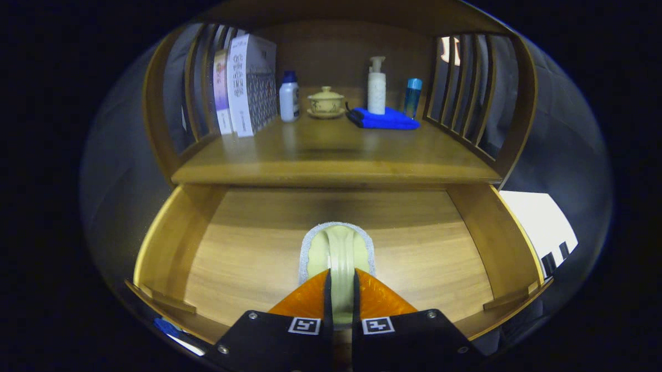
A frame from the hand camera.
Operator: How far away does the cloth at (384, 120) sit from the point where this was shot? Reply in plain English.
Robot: Seen from the camera, the cloth at (384, 120) lies at a depth of 33.6 cm.
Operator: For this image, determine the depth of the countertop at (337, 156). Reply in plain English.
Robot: Measured from the camera, the countertop at (337, 156) is 23.8 cm away.
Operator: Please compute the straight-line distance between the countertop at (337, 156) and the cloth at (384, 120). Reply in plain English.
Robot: A string stretched from the countertop at (337, 156) to the cloth at (384, 120) would measure 17.7 cm.
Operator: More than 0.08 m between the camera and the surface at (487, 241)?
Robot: Yes
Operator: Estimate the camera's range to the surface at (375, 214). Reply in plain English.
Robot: The surface at (375, 214) is at a depth of 30.7 cm.
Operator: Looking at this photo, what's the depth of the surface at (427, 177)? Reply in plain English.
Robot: From the viewpoint of this photo, the surface at (427, 177) is 20.3 cm away.
